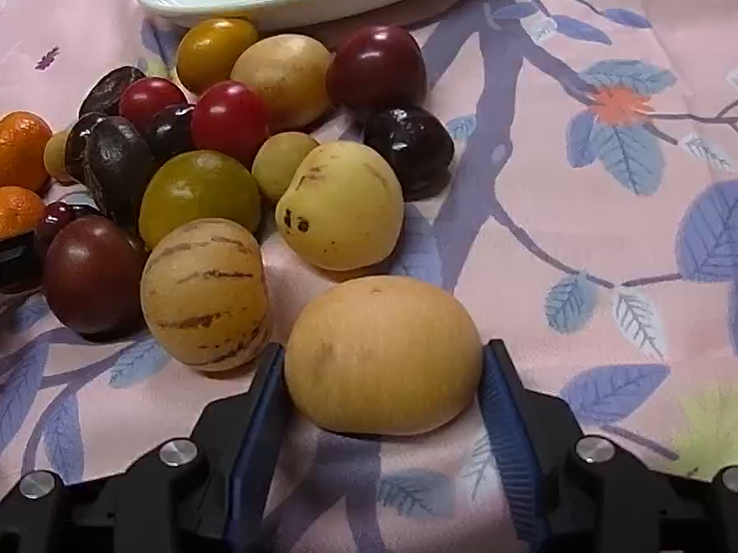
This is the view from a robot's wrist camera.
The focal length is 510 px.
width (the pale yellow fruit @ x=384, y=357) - 4.4 centimeters
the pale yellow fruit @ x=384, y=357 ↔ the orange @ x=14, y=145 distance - 21.5 centimeters
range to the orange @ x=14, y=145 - 19.5 centimeters
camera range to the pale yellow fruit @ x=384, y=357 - 10.3 centimeters
